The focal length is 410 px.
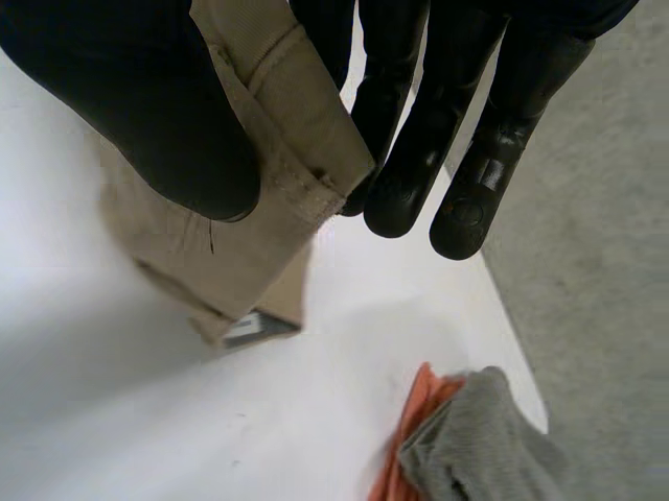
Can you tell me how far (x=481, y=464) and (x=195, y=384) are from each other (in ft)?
0.762

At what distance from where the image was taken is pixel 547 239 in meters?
0.697

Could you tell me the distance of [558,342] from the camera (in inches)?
27.98

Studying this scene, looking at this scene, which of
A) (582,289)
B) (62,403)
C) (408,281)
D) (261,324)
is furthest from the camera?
(582,289)

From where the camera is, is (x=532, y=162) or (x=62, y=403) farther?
(x=532, y=162)

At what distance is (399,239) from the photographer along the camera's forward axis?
58.0 centimetres

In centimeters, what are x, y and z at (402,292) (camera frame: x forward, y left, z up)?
(53.8, -9.4, -6.0)

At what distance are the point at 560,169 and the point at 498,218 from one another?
13.0 cm

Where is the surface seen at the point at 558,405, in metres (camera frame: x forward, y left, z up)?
(0.727, -0.406, -0.283)

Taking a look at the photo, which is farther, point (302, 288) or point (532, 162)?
point (532, 162)

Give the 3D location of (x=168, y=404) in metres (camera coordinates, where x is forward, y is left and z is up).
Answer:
(0.292, 0.116, -0.112)

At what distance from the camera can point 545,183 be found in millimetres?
686

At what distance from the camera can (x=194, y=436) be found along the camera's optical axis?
0.974 feet

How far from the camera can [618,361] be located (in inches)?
25.85

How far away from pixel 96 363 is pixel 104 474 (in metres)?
0.068

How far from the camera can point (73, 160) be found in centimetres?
30.6

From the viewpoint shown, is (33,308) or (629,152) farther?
(629,152)

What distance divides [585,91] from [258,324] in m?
0.611

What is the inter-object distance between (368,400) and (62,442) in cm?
27.6

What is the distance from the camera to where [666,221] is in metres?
0.590

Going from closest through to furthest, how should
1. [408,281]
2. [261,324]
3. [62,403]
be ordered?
[62,403] → [261,324] → [408,281]

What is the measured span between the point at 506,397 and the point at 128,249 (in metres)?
0.394

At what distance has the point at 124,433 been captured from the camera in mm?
268
